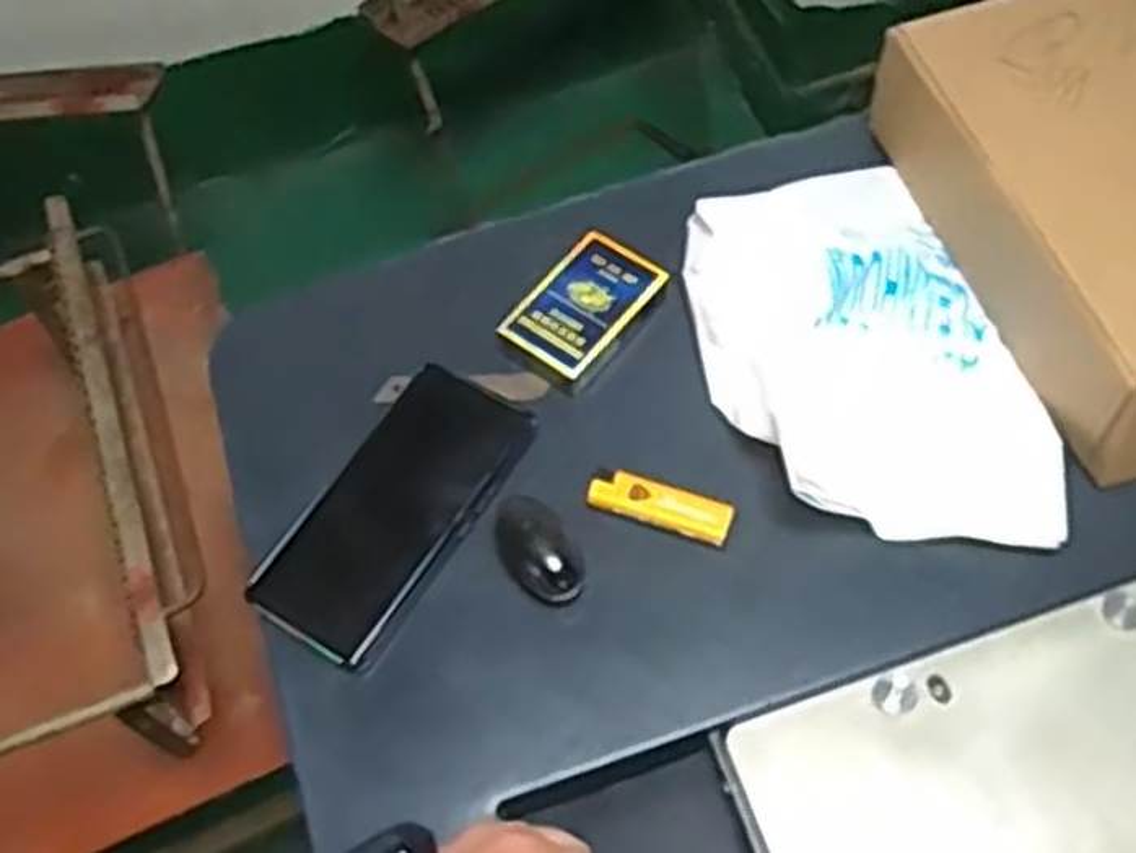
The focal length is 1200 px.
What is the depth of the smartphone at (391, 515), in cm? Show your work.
Opposite edges: (489, 391), (293, 636)
Actual size across the line of sight ≈ 16.7 cm
Size in pixels = √((489 − 293)² + (636 − 391)²) = 314 px
Distance = focal length × actual size ÷ size in pixels = 1200 × 16.7 ÷ 314 = 63.8 cm
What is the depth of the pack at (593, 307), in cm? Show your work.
Opposite edges: (628, 247), (537, 361)
Actual size across the line of sight ≈ 8.3 cm
Size in pixels = √((628 − 537)² + (361 − 247)²) = 146 px
Distance = focal length × actual size ÷ size in pixels = 1200 × 8.3 ÷ 146 = 68.2 cm
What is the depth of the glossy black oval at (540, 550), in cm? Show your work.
Opposite edges: (506, 498), (568, 603)
Actual size across the line of sight ≈ 6.2 cm
Size in pixels = √((568 − 506)² + (603 − 498)²) = 122 px
Distance = focal length × actual size ÷ size in pixels = 1200 × 6.2 ÷ 122 = 61.0 cm
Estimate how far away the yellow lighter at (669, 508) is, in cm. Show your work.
Opposite edges: (589, 483), (731, 527)
Actual size across the line of sight ≈ 7.8 cm
Size in pixels = √((731 − 589)² + (527 − 483)²) = 149 px
Distance = focal length × actual size ÷ size in pixels = 1200 × 7.8 ÷ 149 = 62.8 cm
